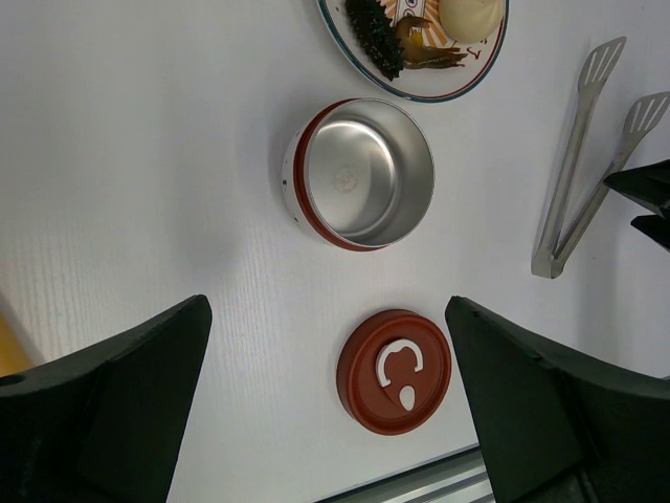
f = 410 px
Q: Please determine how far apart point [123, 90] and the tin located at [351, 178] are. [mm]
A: 182 mm
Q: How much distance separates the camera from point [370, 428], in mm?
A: 362 mm
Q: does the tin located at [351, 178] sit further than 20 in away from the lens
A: no
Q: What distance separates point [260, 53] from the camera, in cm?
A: 31.5 cm
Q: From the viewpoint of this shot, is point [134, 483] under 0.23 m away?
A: yes
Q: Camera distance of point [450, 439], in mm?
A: 424 mm
